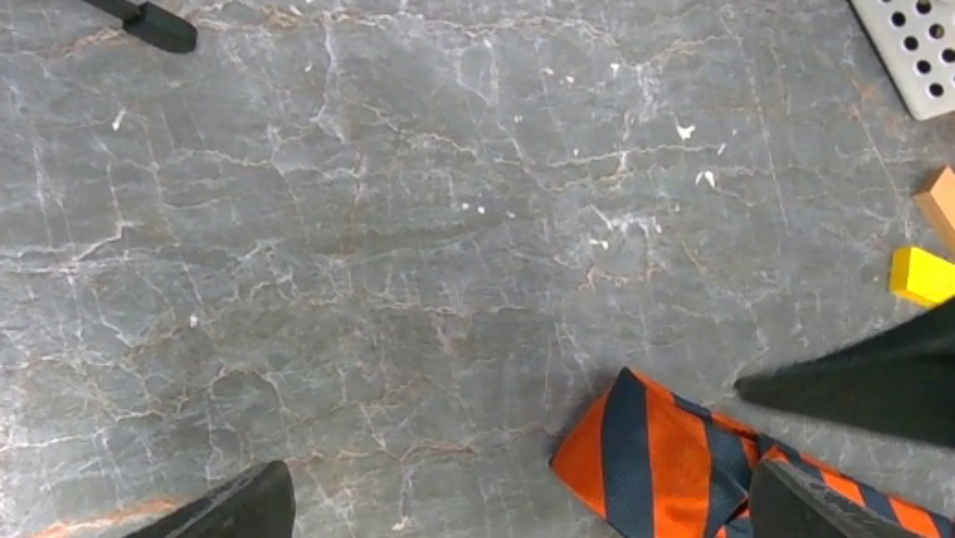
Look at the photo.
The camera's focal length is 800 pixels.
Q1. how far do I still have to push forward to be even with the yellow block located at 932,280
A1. The approach depth from the fingertips to the yellow block located at 932,280 is about 0.240 metres.

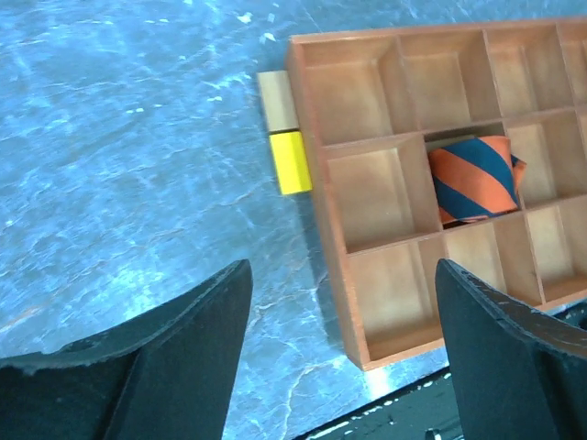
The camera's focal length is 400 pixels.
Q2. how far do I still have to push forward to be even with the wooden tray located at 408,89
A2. The approach depth from the fingertips to the wooden tray located at 408,89 is about 0.210 metres.

